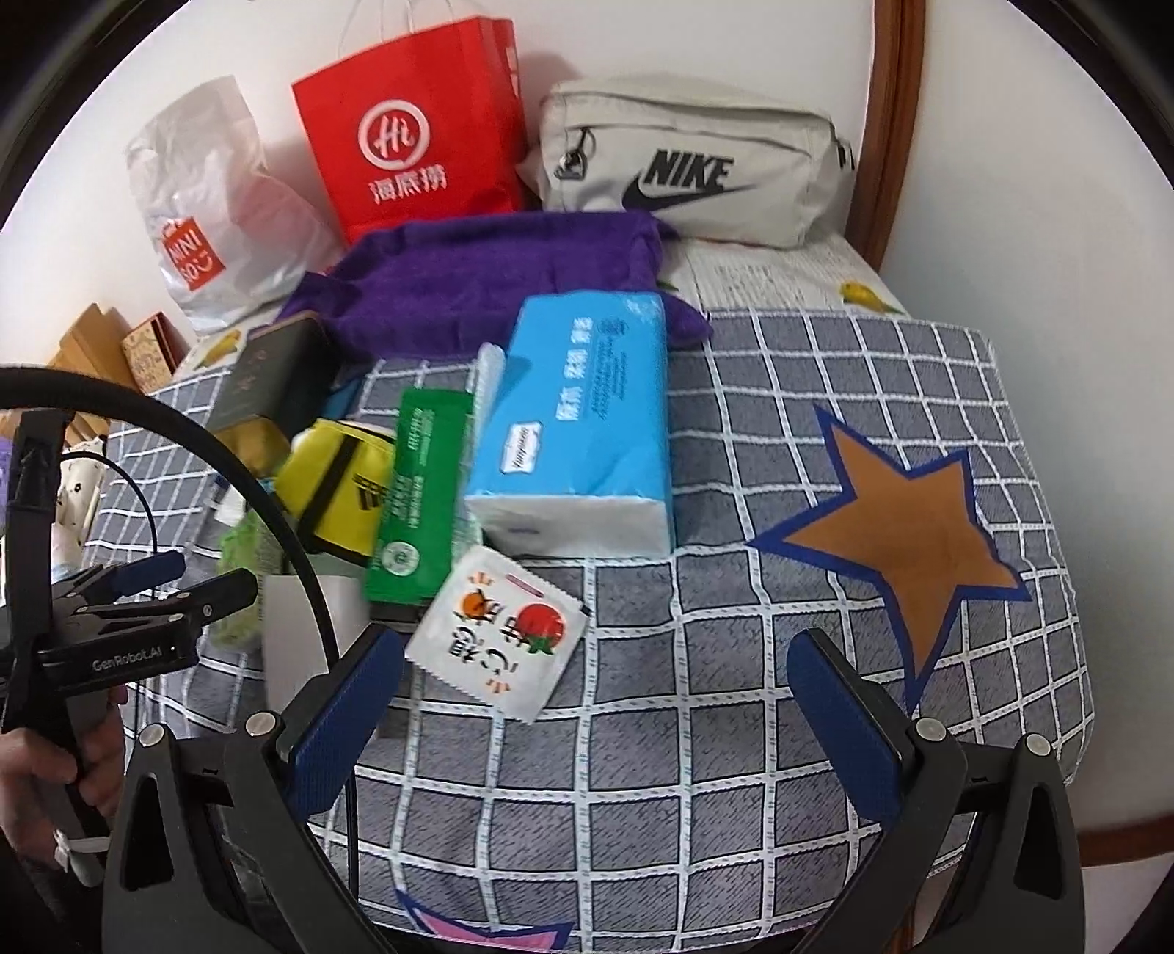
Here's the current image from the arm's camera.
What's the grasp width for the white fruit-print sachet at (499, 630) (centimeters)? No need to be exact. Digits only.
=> 7
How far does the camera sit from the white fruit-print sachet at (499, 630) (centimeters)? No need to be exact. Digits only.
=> 19
